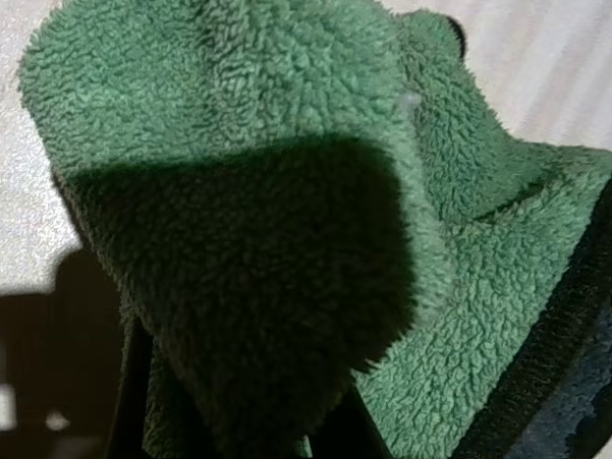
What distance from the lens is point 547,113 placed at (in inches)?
7.87

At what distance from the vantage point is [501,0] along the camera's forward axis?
0.197 metres

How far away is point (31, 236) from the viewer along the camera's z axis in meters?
0.163

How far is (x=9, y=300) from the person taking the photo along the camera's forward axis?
161 mm

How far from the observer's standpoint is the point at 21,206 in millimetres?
163

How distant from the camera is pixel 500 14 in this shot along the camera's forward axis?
197 millimetres

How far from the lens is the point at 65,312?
0.165 m

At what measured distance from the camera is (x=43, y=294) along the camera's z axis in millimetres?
164

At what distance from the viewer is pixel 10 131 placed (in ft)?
0.534
